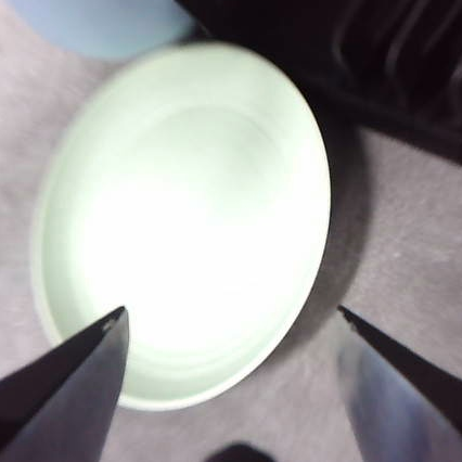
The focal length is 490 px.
What is the current distance between the fingertips and the green plate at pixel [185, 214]? Say it as you would aloud.
Answer:
seventeen centimetres
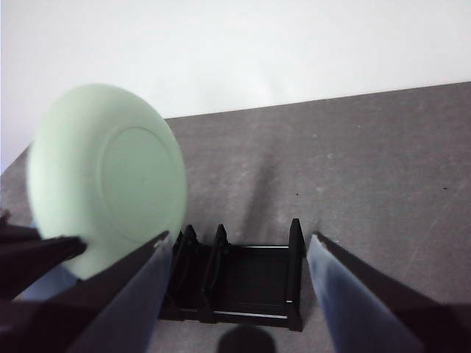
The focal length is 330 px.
What is the current distance between the fingertips and the hanging plate at pixel [107, 180]? Say it as you would aloud.
Answer:
twenty-one centimetres
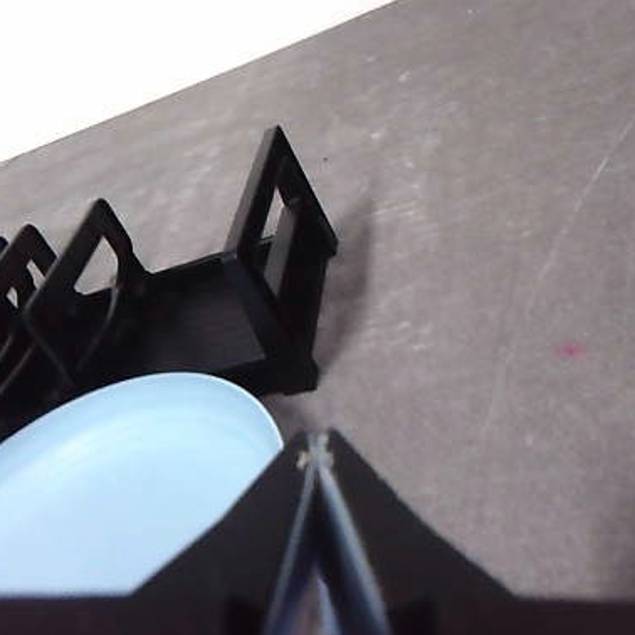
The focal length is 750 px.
What is the current distance between the fingertips and the blue plate at pixel [86, 516]? Say it as you would aloud.
Answer:
twenty-three centimetres
